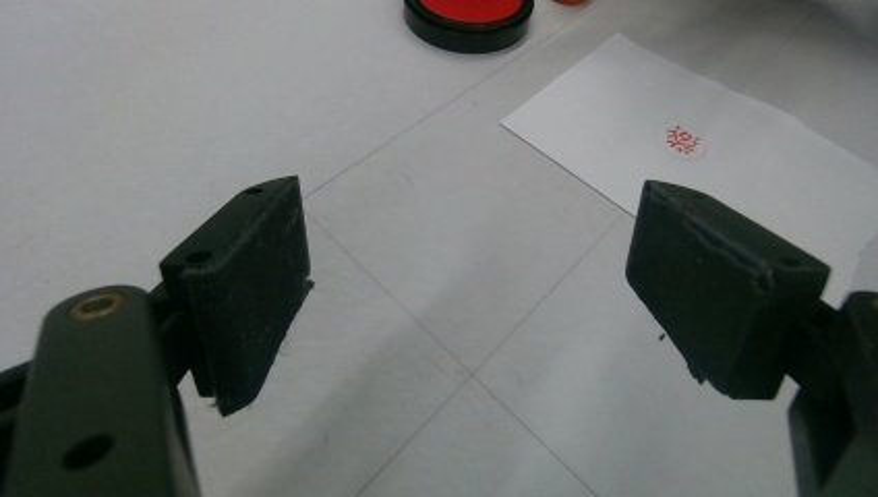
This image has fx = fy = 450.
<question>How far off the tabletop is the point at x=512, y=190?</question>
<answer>About 0.0cm</answer>
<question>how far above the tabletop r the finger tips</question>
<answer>About 5.4cm</answer>
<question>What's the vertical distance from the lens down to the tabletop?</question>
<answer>About 14.4cm</answer>
